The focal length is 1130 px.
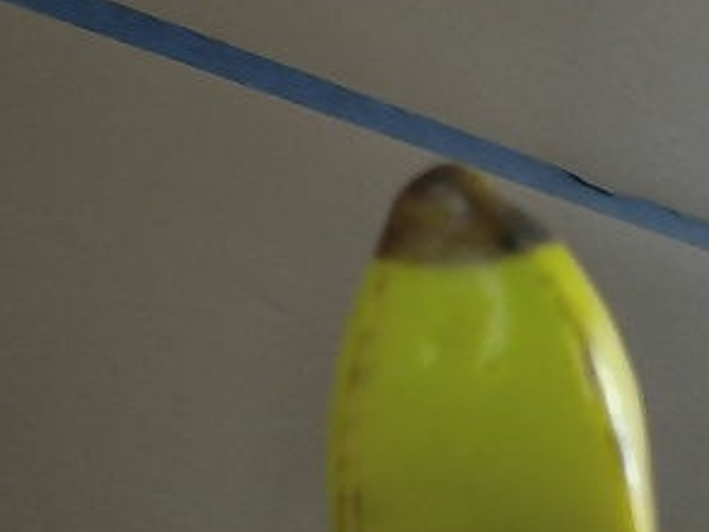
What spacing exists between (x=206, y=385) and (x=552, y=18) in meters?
0.17

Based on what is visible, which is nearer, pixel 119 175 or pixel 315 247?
pixel 119 175

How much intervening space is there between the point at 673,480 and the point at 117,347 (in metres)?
0.21

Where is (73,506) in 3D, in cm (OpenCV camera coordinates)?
(-7.5, 6.4, 31.4)

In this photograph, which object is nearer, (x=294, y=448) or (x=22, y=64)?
(x=22, y=64)

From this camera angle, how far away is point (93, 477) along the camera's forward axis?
1.035 feet

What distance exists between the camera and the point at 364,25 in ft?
1.12

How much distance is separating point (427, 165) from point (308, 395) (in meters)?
0.08

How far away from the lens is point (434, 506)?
0.12m

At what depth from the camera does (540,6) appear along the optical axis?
371 mm

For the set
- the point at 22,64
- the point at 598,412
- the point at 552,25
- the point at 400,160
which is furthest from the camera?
the point at 552,25

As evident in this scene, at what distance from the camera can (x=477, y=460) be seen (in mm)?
121

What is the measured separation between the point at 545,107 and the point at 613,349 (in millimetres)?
252

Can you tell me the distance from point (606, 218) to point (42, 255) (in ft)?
0.62

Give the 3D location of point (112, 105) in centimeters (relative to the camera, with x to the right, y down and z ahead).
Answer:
(-6.6, -4.4, 31.0)

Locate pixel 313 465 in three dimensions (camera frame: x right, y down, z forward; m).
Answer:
(-0.012, 0.059, 0.344)

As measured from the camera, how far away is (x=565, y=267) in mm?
136

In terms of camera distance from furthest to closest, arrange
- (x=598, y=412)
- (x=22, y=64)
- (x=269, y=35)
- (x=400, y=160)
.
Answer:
(x=400, y=160) > (x=269, y=35) > (x=22, y=64) > (x=598, y=412)

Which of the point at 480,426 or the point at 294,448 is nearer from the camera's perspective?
the point at 480,426

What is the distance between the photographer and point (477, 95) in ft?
1.19

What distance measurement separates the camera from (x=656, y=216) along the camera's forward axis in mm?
399

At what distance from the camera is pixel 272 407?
1.107ft

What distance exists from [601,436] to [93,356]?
216mm
